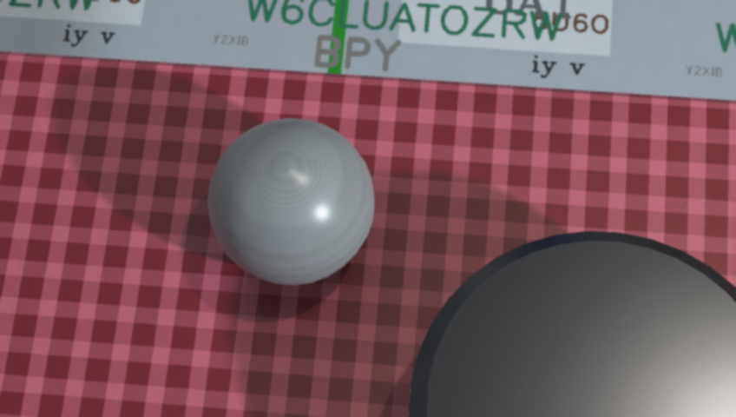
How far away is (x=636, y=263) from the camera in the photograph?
385 millimetres

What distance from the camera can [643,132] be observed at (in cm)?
43.6

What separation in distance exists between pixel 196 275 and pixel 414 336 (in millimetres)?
56

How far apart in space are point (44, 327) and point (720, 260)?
0.167 m

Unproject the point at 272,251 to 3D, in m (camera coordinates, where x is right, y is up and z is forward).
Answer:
(-0.022, -0.010, 0.394)

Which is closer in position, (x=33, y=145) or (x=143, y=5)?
(x=33, y=145)

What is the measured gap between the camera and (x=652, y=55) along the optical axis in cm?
138.6

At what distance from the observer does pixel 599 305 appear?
0.382 meters

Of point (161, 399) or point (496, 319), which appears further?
point (161, 399)

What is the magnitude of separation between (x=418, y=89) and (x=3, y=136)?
10.8cm

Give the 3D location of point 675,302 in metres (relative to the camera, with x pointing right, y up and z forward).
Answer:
(0.068, -0.021, 0.381)

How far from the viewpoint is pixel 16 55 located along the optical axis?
45.1cm

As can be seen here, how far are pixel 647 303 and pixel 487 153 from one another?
0.072m

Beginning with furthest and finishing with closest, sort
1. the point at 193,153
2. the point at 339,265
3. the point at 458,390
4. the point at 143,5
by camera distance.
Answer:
the point at 143,5, the point at 193,153, the point at 339,265, the point at 458,390

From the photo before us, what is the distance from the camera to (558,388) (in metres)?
0.374

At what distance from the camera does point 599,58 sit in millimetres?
1386

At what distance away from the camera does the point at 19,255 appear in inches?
16.87
